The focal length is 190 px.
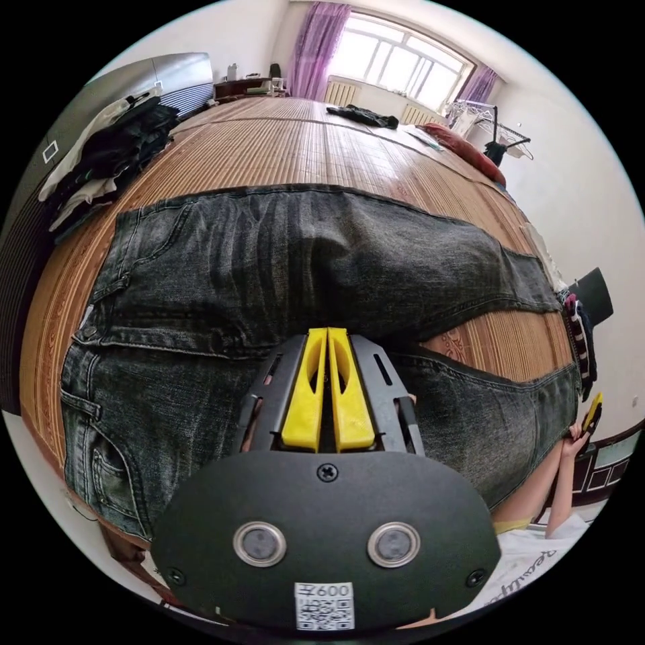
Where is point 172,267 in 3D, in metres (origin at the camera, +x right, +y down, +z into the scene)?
(-0.183, -0.074, 0.178)

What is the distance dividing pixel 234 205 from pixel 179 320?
0.191 meters

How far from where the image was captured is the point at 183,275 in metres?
0.181

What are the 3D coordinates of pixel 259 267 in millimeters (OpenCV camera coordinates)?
(-74, -70, 202)

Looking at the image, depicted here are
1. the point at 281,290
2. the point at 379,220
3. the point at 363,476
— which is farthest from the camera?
the point at 379,220

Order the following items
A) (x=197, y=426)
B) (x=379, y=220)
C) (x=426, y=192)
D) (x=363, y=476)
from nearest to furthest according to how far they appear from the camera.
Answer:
1. (x=363, y=476)
2. (x=197, y=426)
3. (x=379, y=220)
4. (x=426, y=192)

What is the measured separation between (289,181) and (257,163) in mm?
110

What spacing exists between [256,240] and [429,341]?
0.264 metres

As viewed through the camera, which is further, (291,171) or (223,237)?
(291,171)

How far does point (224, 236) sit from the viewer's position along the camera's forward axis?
211 millimetres

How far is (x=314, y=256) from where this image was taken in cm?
21.7

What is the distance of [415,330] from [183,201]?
1.363ft

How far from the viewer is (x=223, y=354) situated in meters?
0.182

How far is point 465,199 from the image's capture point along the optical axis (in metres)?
0.459

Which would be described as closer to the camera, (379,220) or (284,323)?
(284,323)

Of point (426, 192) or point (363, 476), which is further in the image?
point (426, 192)

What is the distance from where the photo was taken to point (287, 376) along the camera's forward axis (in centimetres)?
8.6

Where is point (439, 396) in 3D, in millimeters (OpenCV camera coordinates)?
(142, 84, 202)

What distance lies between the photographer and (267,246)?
0.689ft

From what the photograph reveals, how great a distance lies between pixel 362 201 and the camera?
0.297 metres

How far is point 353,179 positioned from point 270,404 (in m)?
0.443

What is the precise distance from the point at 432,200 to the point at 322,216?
351 millimetres

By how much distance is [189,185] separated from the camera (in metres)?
0.246
